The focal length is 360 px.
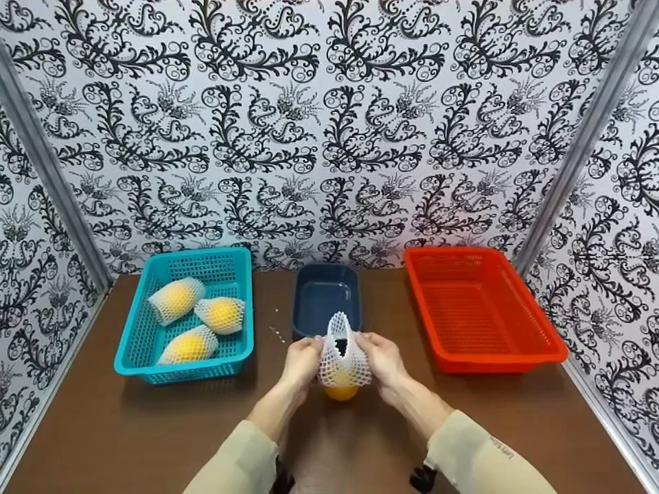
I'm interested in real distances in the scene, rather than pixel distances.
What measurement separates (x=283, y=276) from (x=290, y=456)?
1.483ft

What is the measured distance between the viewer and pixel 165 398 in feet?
2.410

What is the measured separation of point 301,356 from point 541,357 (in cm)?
48.0

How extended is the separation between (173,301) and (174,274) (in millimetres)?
101

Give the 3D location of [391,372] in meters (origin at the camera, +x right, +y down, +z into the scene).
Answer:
(0.104, 0.210, 0.610)

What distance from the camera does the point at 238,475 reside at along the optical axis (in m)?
0.465

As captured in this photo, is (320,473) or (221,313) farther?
(221,313)

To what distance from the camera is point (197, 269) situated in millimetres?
936

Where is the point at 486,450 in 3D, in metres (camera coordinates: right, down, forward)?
(0.216, 0.281, 0.509)

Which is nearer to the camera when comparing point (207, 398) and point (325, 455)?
point (325, 455)

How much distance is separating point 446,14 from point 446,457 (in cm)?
71.6

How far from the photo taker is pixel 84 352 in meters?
0.788

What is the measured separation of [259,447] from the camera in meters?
0.489

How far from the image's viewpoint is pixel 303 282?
3.102ft

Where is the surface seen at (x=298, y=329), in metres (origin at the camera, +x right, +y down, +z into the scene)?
(-0.073, 0.193, 0.837)

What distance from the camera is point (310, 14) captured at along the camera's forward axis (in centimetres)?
60.8

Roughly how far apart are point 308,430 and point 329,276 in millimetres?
377

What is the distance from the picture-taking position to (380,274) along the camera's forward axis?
3.224 feet

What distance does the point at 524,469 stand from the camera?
1.613 ft

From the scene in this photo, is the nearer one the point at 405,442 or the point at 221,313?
the point at 405,442

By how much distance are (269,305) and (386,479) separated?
470mm
